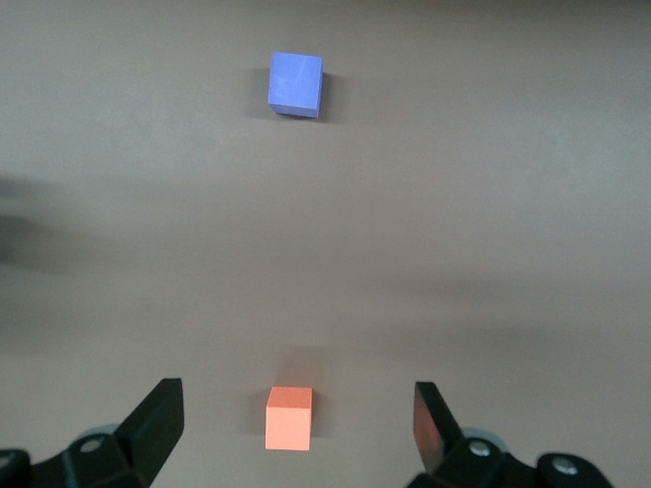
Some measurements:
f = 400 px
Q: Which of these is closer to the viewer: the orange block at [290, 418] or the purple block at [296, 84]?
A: the purple block
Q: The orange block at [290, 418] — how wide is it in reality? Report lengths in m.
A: approx. 0.062m
